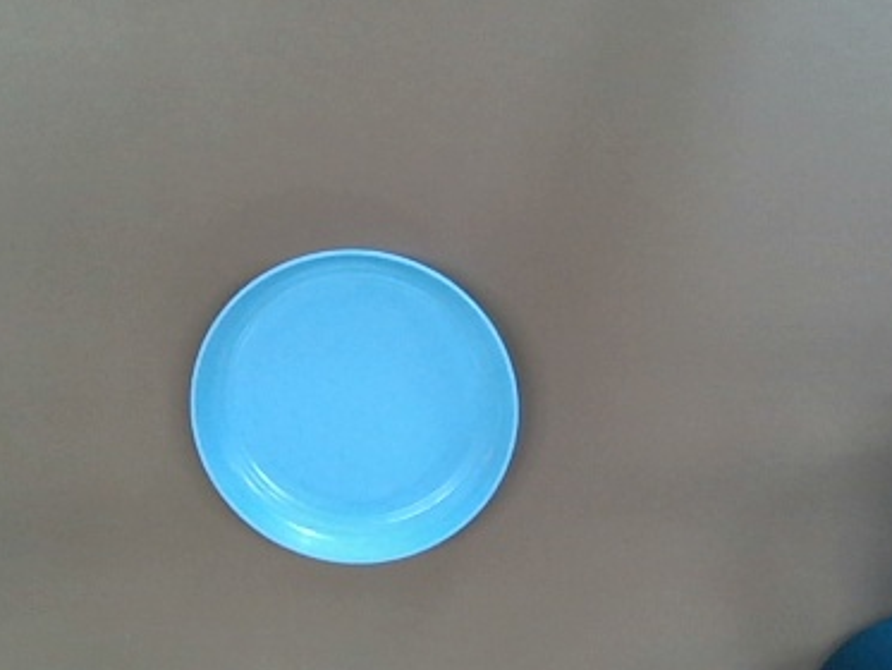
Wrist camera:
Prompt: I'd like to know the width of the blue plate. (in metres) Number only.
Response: 0.200

